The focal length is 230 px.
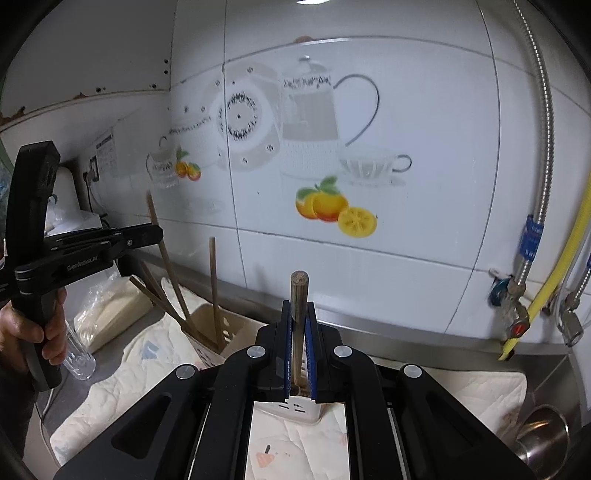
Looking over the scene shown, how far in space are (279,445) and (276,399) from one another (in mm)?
273

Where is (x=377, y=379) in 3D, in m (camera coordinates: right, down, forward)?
(0.027, 0.043, 0.063)

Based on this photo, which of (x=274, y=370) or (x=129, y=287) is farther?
(x=129, y=287)

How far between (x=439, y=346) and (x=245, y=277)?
32.3cm

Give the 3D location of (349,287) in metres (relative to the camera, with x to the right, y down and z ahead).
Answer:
(0.073, 0.048, 0.297)

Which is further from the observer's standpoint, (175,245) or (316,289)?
(175,245)

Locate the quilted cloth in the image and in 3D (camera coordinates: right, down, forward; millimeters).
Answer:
[122,373], at (-340, 241, 301)

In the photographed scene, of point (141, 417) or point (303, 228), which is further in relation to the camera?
point (303, 228)

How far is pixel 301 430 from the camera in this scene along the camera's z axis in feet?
0.82

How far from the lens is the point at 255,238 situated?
1.077ft

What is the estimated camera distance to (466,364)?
0.772ft

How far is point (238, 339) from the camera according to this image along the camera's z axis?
0.909 ft

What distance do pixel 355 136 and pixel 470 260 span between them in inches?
7.58

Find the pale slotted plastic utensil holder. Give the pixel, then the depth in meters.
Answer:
(207,325), 0.296 meters

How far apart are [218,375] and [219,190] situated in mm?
296

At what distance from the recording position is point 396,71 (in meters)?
0.16

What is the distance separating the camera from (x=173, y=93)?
267 mm

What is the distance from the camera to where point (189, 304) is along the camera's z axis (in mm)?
403

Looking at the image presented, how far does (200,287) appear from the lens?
399 millimetres
